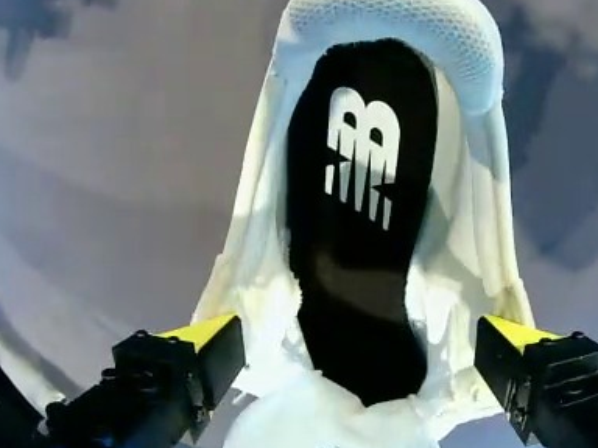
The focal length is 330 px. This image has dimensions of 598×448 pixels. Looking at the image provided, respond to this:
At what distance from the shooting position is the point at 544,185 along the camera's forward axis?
0.149 metres

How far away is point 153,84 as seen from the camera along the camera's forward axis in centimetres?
17.3

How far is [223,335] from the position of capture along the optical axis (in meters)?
0.101

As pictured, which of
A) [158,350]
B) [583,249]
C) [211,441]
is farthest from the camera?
[211,441]

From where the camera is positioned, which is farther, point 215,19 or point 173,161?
point 173,161

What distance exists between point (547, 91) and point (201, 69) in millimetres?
193

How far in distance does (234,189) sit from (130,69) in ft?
0.346

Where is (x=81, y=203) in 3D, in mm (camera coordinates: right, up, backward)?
(-175, 13, -219)

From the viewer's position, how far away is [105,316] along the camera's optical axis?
26.4cm

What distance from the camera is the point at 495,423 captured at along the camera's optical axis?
235 mm

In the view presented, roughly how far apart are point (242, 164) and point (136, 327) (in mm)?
187

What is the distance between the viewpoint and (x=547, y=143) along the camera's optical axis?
0.140 meters

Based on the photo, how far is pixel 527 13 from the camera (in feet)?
0.378

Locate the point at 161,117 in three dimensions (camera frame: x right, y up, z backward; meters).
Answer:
(-0.086, 0.062, -0.180)

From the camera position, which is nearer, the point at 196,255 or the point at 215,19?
the point at 215,19

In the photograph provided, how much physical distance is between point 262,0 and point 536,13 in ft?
0.492

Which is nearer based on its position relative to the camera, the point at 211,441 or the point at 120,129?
the point at 120,129

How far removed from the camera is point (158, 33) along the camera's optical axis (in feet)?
0.525

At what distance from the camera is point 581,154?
0.447 ft

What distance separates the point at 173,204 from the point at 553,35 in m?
0.249

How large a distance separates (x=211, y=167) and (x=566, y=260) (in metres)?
0.234

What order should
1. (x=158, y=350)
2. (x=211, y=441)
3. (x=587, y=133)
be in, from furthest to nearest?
(x=211, y=441), (x=587, y=133), (x=158, y=350)

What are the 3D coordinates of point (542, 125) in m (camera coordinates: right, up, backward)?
(0.132, 0.054, -0.137)
